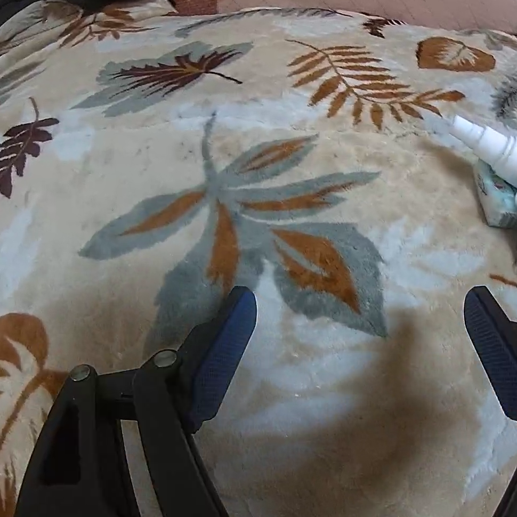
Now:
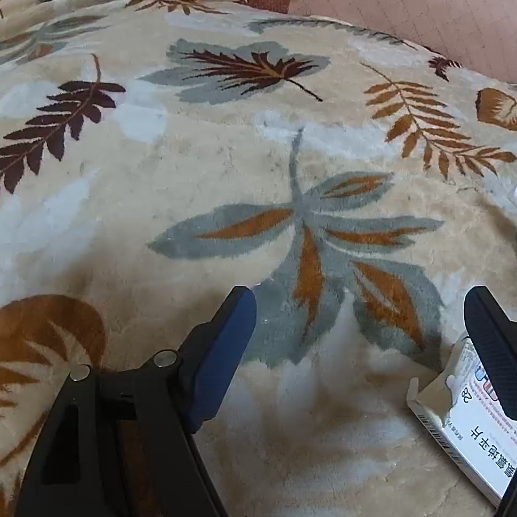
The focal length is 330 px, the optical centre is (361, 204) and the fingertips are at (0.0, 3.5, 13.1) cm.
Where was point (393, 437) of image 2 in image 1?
[333, 417]
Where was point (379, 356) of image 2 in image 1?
[308, 326]
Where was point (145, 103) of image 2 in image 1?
[75, 128]
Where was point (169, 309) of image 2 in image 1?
[97, 306]
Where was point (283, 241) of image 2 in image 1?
[198, 222]
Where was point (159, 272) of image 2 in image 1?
[87, 274]
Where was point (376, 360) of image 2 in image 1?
[304, 331]
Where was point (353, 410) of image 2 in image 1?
[280, 389]
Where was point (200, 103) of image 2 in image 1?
[124, 114]
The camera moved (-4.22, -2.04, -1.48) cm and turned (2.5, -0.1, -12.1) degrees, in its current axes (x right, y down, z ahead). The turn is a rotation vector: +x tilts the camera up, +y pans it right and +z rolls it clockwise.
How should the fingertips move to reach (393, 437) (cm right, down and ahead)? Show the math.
In image 1: (333, 417)
Lens distortion: too large to triangulate
Depth by eye ~ 11.7 cm
Right of the camera ~ 1.4 cm
Down from the camera ~ 10.2 cm
From the fingertips = (right, down, depth) - fingertips = (1.4, 10.2, 11.7) - (0.0, 3.5, 13.1) = (1.4, 6.7, -1.4) cm
Would closing now pinch that exact spot? no
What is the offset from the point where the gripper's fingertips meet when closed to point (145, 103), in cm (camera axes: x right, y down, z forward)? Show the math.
In image 1: (75, 128)
Lens distortion: too large to triangulate
Depth by eye ~ 18.8 cm
Right of the camera ~ -15.3 cm
Down from the camera ~ -7.1 cm
From the fingertips = (right, down, depth) - fingertips = (-15.3, -7.1, 18.8) - (0.0, 3.5, 13.1) = (-15.3, -10.6, 5.7) cm
Would closing now pinch that exact spot? no
